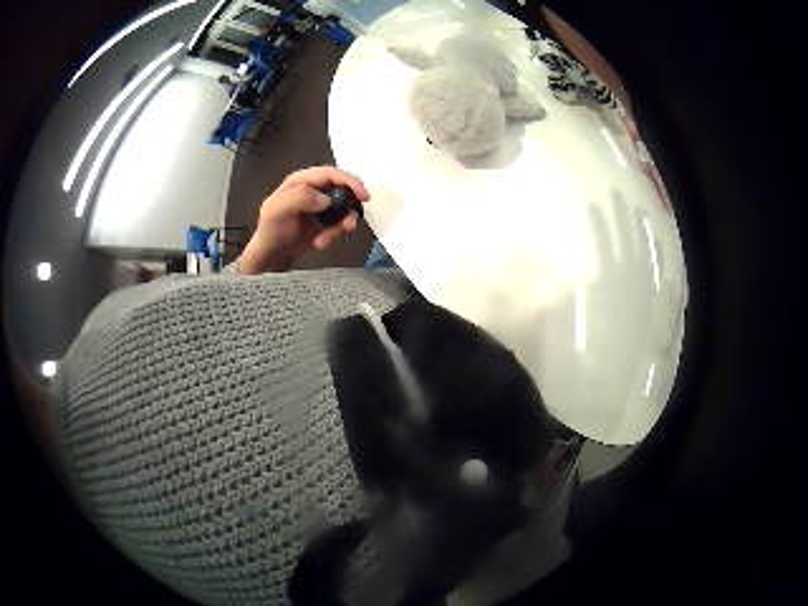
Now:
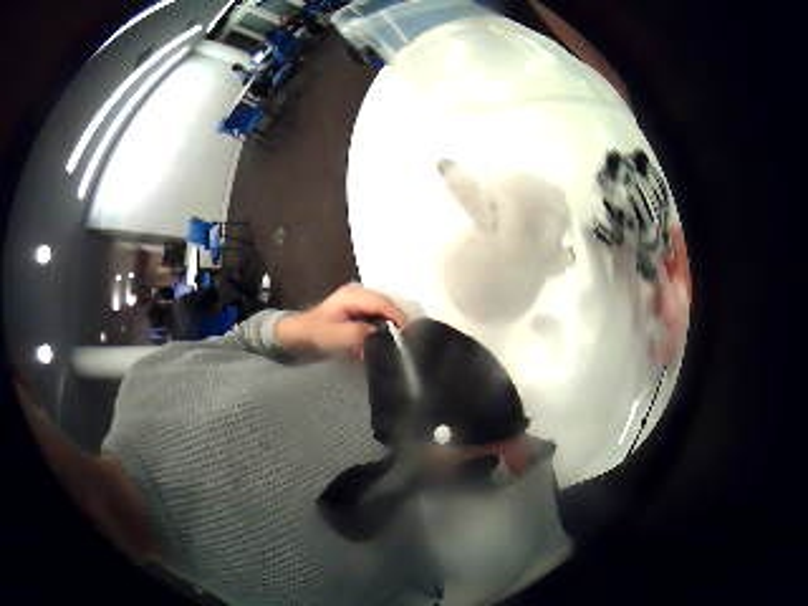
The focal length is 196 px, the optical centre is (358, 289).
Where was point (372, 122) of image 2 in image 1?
[346, 77]
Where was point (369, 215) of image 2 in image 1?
[347, 138]
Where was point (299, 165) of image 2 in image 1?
[290, 164]
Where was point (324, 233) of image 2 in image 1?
hidden
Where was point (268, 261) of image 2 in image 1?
hidden
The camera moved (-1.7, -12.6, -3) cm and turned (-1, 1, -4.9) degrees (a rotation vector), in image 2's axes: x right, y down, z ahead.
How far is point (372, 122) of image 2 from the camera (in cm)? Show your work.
Match in image 1: (346, 77)
Lens distortion: too large to triangulate
Estimated depth ≈ 27.8 cm
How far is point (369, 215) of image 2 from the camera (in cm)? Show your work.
Match in image 1: (347, 138)
Lens distortion: too large to triangulate
Estimated depth ≈ 27.6 cm
